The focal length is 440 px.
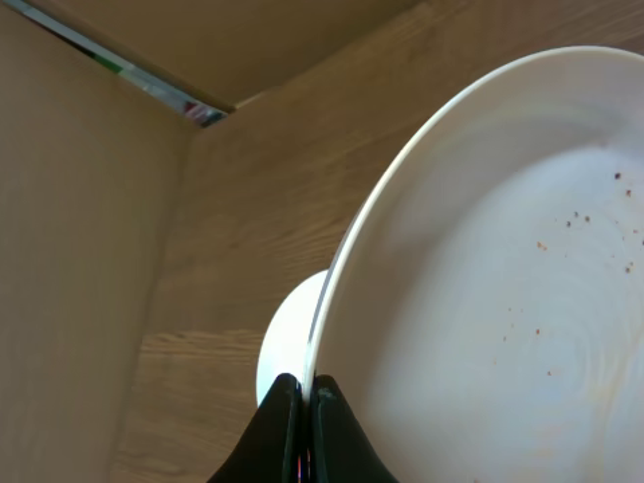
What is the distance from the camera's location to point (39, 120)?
2.104ft

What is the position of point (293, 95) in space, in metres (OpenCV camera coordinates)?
(-0.042, -0.210, 0.627)

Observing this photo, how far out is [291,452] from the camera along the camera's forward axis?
0.067 m

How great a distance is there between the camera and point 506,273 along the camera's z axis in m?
0.132

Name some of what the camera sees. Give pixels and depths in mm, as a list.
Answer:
- cardboard side panel [10, 242]: 586 mm

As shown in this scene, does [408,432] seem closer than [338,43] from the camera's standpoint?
Yes

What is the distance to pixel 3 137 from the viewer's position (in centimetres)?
60.3

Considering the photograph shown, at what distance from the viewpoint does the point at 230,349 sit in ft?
1.716

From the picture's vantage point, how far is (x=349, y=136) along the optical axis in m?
0.511

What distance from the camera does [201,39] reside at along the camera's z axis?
2.076ft

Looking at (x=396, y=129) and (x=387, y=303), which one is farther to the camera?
(x=396, y=129)

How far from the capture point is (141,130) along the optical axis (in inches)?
29.69

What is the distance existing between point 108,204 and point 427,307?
2.256ft

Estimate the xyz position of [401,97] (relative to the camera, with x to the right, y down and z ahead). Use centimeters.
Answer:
(8.6, -15.6, 47.3)

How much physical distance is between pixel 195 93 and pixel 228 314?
0.445 meters

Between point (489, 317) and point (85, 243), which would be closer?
point (489, 317)

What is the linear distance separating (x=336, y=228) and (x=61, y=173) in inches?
18.12

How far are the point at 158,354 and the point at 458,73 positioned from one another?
539 mm
